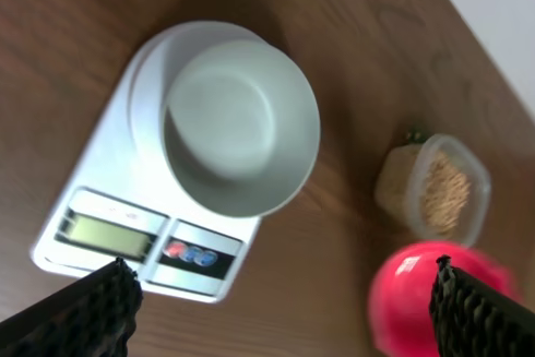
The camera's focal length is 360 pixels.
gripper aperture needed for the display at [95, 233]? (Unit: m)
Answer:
approx. 0.019 metres
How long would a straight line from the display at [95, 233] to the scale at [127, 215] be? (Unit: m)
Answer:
approx. 0.023 metres
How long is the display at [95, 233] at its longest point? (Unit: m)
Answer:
approx. 0.055 metres
